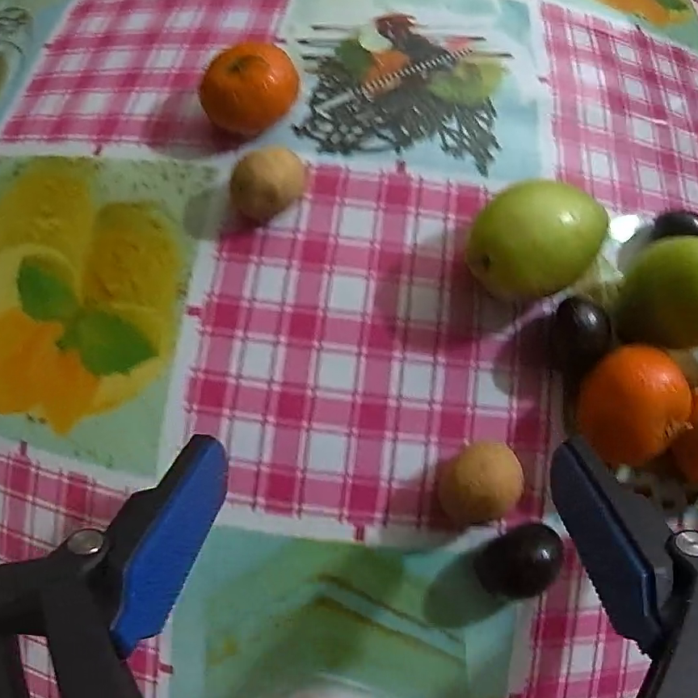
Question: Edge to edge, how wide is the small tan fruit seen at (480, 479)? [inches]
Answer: 1.1 inches

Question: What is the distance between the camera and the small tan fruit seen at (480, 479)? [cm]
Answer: 13.2 centimetres

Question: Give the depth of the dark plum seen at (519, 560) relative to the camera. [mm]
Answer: 127 millimetres

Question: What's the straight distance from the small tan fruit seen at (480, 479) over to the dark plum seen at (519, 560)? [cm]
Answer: 2.8 centimetres

